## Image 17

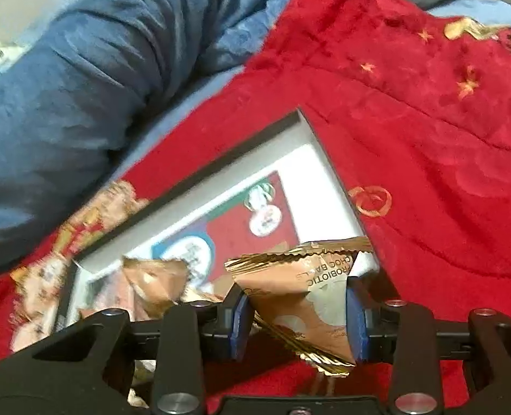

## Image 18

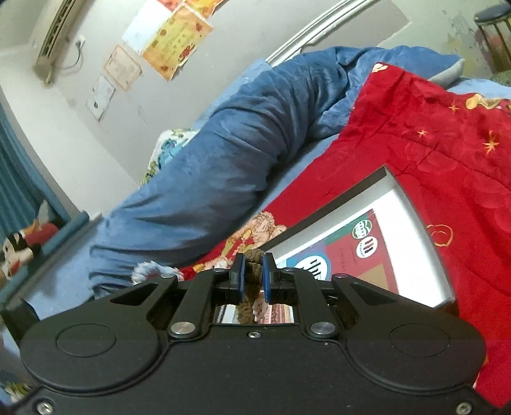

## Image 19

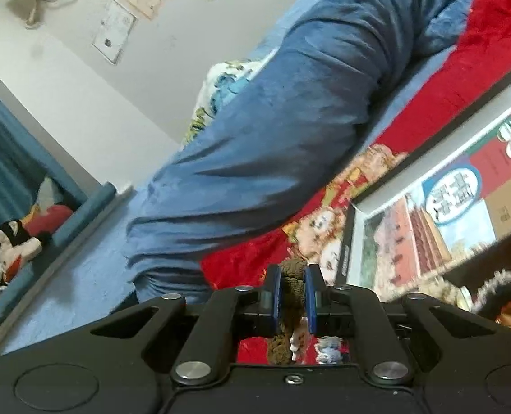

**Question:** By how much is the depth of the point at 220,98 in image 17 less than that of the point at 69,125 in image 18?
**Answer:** 0.594 m

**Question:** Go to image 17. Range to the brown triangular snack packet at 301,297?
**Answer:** 0.128 m

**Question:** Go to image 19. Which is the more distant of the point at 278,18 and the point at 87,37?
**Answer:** The point at 87,37

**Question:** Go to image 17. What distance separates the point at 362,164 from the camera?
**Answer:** 0.336 m

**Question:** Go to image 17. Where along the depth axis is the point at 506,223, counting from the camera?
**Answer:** 0.213 m

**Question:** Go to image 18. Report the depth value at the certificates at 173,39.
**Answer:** 0.997 m

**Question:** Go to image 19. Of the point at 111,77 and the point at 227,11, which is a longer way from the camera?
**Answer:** The point at 111,77

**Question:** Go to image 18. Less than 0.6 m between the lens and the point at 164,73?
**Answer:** No

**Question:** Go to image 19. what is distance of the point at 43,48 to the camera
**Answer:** 1.397 m

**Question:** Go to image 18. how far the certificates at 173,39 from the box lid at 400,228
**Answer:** 1.305 m

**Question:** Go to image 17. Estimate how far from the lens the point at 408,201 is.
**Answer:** 0.279 m

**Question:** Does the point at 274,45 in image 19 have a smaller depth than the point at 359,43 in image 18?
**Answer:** No

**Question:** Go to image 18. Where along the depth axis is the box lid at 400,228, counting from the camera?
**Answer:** 0.240 m

